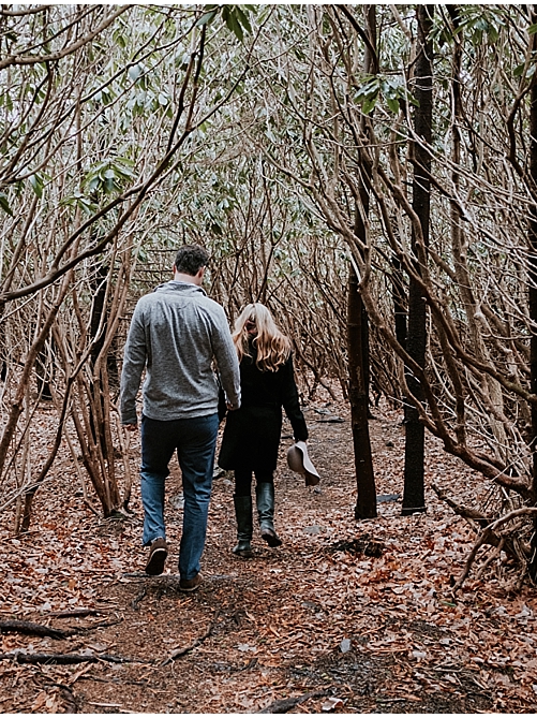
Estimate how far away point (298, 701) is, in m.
3.527
